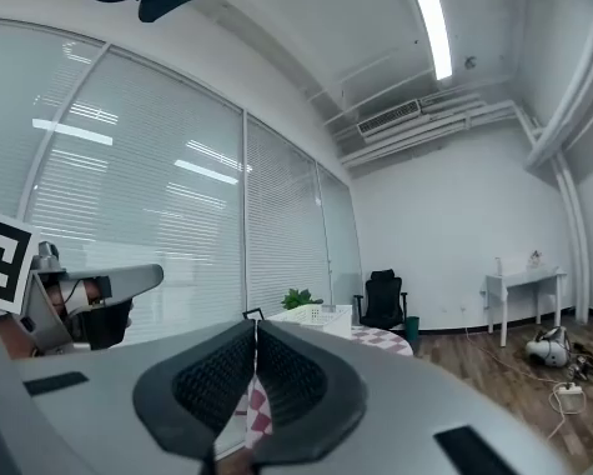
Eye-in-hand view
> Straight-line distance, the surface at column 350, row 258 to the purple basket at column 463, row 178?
I don't see any purple basket in this image.
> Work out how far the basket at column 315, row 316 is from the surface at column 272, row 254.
Looks like 1.7 feet.
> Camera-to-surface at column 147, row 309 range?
Roughly 2.1 feet from the viewpoint.
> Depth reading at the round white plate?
The camera can't see the round white plate from here.
